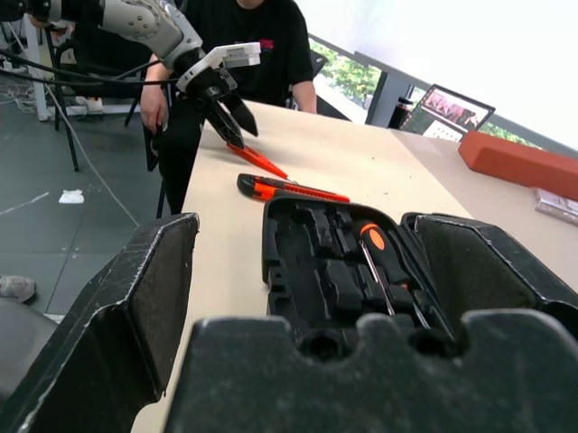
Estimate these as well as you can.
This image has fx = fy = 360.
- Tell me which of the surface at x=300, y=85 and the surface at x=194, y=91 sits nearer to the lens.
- The surface at x=194, y=91
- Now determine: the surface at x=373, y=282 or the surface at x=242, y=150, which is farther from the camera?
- The surface at x=242, y=150
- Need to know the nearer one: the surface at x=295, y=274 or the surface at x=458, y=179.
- The surface at x=295, y=274
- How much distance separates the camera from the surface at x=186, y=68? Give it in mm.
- 462 millimeters
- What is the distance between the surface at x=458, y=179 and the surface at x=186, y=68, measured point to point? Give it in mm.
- 471 millimeters
